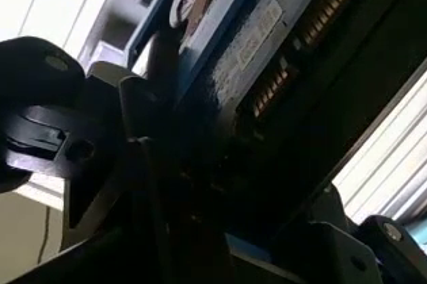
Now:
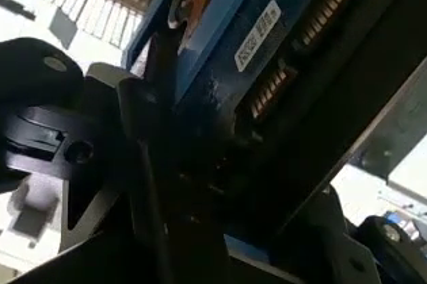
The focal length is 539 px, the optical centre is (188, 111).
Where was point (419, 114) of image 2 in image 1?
out of view
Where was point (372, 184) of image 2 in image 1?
out of view
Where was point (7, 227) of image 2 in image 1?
hidden
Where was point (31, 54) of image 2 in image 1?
on the gripper
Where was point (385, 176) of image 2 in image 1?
out of view
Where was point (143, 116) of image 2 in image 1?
on the gripper
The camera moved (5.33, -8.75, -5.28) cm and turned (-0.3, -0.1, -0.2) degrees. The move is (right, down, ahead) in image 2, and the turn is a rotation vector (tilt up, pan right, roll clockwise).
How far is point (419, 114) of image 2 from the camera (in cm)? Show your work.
Match in image 1: out of view, so can't triangulate
Depth by eye ~ 35.7 cm
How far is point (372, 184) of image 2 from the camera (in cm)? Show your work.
Match in image 1: out of view, so can't triangulate
Depth by eye ~ 35.5 cm
